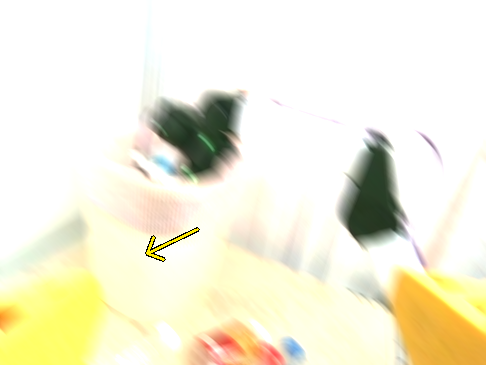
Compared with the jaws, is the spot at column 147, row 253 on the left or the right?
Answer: left
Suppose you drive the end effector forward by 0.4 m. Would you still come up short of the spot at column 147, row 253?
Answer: no
